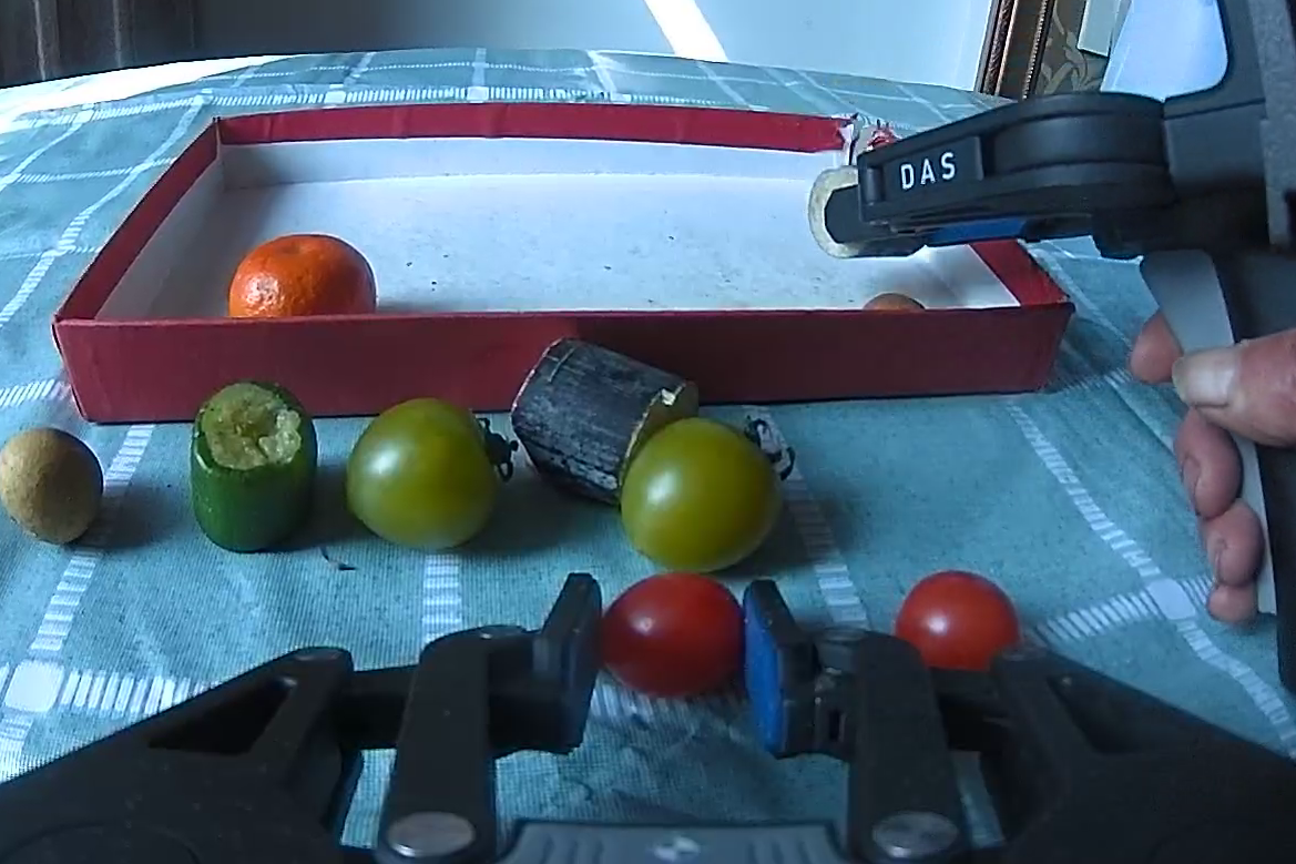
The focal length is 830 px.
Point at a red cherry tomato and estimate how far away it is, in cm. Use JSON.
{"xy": [674, 633], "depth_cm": 14.0}
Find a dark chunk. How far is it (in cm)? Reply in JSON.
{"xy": [589, 423], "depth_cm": 18.7}
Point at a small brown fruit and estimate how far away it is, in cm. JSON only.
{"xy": [48, 484], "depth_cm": 14.9}
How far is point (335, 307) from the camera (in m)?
0.215
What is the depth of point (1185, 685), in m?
0.162
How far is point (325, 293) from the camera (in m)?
0.213
